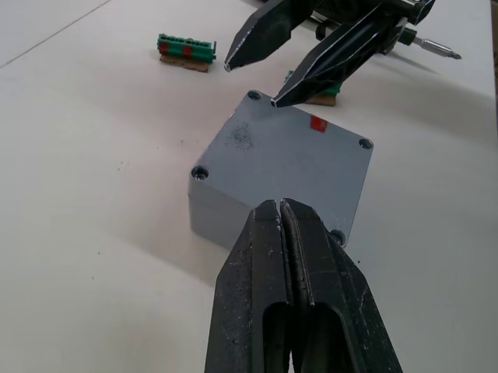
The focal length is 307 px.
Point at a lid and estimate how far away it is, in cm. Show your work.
Position in the image: (293, 155)
Edges: (216, 135), (359, 195)
Size in the image = sqrt((359 - 216)^2 + (195 - 135)^2) = 155 px
True size ≈ 7.3 cm
Depth = focal length * true size / size in the image = 307 * 7.3 / 155 = 14.5 cm
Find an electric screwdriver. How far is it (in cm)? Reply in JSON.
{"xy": [437, 49], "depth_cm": 32.2}
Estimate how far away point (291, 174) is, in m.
0.142
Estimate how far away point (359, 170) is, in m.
0.151
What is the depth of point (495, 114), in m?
0.294
